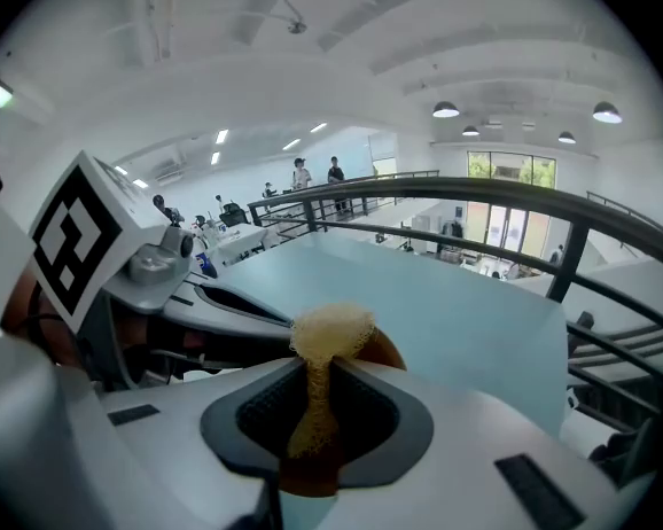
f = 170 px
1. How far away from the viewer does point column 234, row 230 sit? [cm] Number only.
191.9
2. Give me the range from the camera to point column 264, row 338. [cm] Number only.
9.9
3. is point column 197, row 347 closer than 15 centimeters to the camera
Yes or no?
Yes
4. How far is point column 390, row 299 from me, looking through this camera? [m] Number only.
0.448
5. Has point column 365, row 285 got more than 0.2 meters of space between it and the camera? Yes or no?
Yes
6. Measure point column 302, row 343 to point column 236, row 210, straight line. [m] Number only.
3.001
